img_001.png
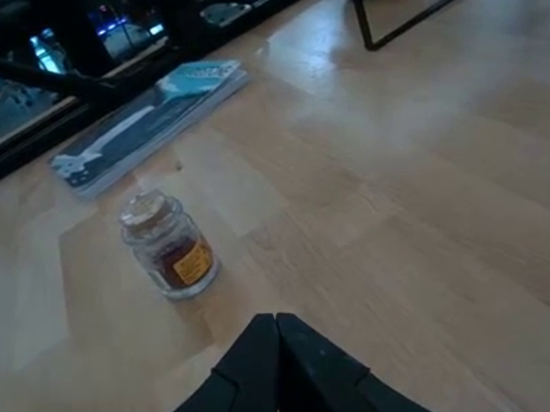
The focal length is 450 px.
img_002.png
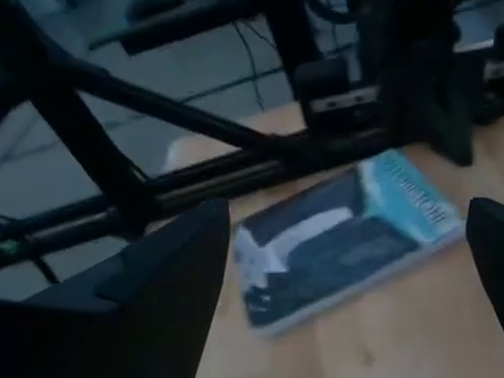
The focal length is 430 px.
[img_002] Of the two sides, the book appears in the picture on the right.
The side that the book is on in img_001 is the left.
